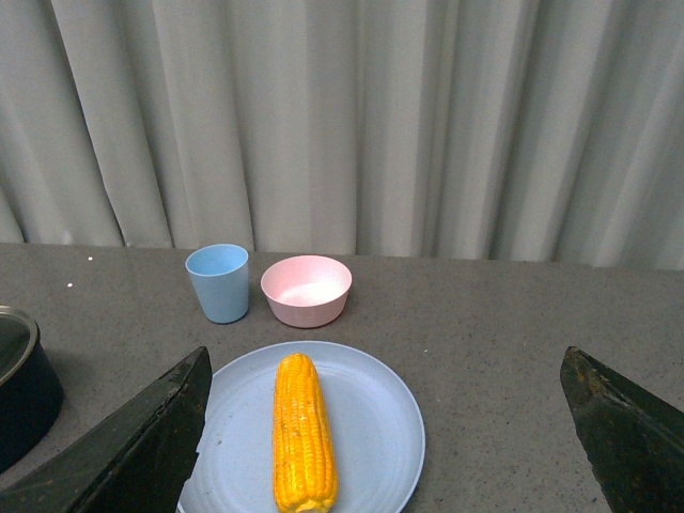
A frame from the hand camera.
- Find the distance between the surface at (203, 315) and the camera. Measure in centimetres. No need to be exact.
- 57 centimetres
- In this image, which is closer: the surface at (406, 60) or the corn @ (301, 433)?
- the corn @ (301, 433)
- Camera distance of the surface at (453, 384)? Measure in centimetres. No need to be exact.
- 47 centimetres
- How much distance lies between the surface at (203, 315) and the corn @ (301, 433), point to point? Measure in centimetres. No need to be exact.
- 28 centimetres
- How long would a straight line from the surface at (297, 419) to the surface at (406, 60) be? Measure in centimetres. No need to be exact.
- 46 centimetres
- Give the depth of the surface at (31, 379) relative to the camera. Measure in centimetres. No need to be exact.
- 39 centimetres
